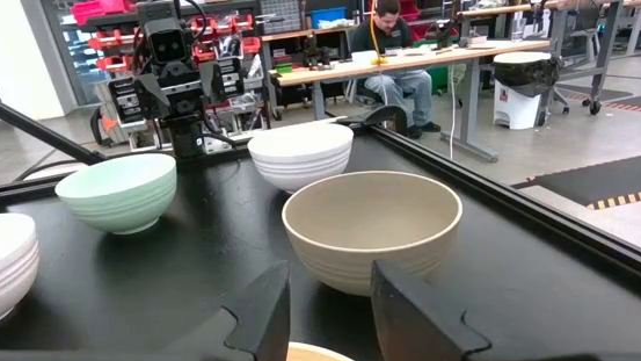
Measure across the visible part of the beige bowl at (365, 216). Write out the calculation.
Actual size ≈ 14.2 cm
Edges: (296, 252), (460, 203)
Size in the image = √((460 − 296)² + (252 − 203)²) = 171 px
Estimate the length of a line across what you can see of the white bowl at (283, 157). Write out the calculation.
Actual size ≈ 13.3 cm
Edges: (255, 165), (351, 147)
Size in the image = √((351 − 255)² + (165 − 147)²) = 98 px
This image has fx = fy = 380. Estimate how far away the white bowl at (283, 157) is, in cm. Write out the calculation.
Distance from the camera = focal length × actual size / size in the image = 380 × 13.3 / 98 = 51.6 cm
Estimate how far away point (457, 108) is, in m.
3.533
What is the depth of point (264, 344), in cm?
6.4
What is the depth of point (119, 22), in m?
2.122
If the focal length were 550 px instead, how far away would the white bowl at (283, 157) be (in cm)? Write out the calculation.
Distance from the camera = focal length × actual size / size in the image = 550 × 13.3 / 98 = 74.6 cm
